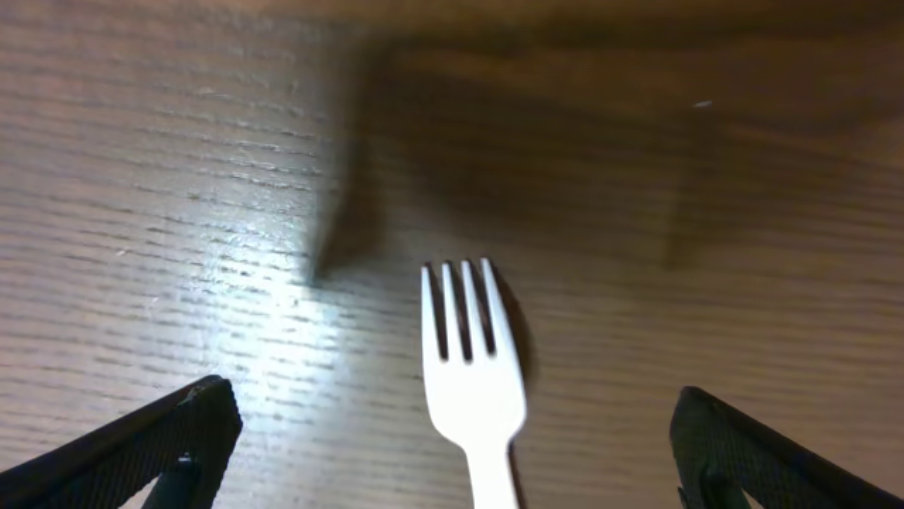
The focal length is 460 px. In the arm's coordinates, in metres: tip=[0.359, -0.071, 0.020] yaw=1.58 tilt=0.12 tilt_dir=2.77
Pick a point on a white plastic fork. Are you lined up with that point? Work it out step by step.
White plastic fork: at (472, 388)
Spot straight below the gripper: (443, 356)
Offset right in the image ≈ 0.007 m
Offset up in the image ≈ -0.009 m
Image right, in the arm's axes = (cos(yaw), sin(yaw)) = (cos(1.58), sin(1.58)) = (-0.009, 1.000)
Image up, in the arm's axes = (-sin(yaw), cos(yaw)) = (-1.000, -0.009)
Move = offset right · image right + offset up · image up = 0.007 · (-0.009, 1.000) + (-0.009) · (-1.000, -0.009) = (0.009, 0.007) m
New position = tip + move = (0.359, -0.071) + (0.009, 0.007) = (0.368, -0.064) m
Distance to move = √(0.009² + 0.007²) = 0.011 m
Lined up (within 0.02 m)? 0.011 < 0.02, so yes
